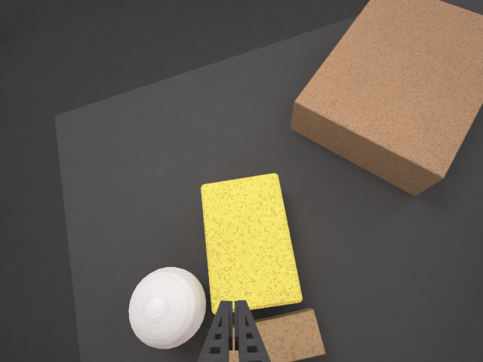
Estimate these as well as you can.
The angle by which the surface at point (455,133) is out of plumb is 90°.
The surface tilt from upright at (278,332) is 90°.
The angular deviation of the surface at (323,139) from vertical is 0°.
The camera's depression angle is 69°.
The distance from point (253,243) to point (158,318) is 0.083 m.
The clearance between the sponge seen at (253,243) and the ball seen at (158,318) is 0.006 m.
